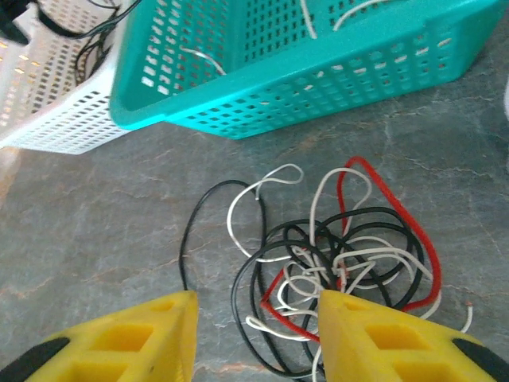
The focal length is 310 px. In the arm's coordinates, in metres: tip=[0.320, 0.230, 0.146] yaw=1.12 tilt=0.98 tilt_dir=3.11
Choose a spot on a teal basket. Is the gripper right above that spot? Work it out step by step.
Teal basket: at (348, 79)
Going straight down, the gripper lands at: (365, 312)
Gap right in the picture ≈ 0.023 m, ignoring height (the point only appears left of the landing spot because of the viewpoint)
Gap up in the picture ≈ 0.127 m
Picture right, in the arm's axes = (cos(yaw), sin(yaw)) = (cos(1.12), sin(1.12)) = (0.436, 0.900)
Picture up, in the arm's axes = (-sin(yaw), cos(yaw)) = (-0.900, 0.436)
Move = gap right × picture right + gap up × picture up = 0.023 × (0.436, 0.900) + 0.127 × (-0.900, 0.436) = (-0.104, 0.076) m
Target = tip + move = (0.320, 0.230) + (-0.104, 0.076) = (0.216, 0.306) m
Length of the move = √((-0.104)² + 0.076²) = 0.129 m
Lined up (within 0.02 m)? 0.129 ≥ 0.02, so no
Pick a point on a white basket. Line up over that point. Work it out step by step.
White basket: at (48, 114)
Going straight down, the gripper lands at: (365, 312)
Gap right in the picture ≈ -0.230 m
Gap up in the picture ≈ 0.168 m
Picture right, in the arm's axes = (cos(yaw), sin(yaw)) = (cos(1.12), sin(1.12)) = (0.436, 0.900)
Picture up, in the arm's axes = (-sin(yaw), cos(yaw)) = (-0.900, 0.436)
Move = gap right × picture right + gap up × picture up = -0.230 × (0.436, 0.900) + 0.168 × (-0.900, 0.436) = (-0.251, -0.134) m
Target = tip + move = (0.320, 0.230) + (-0.251, -0.134) = (0.069, 0.096) m
Length of the move = √((-0.251)² + (-0.134)²) = 0.285 m
Lined up before the move (within 0.02 m)? 0.285 ≥ 0.02, so no
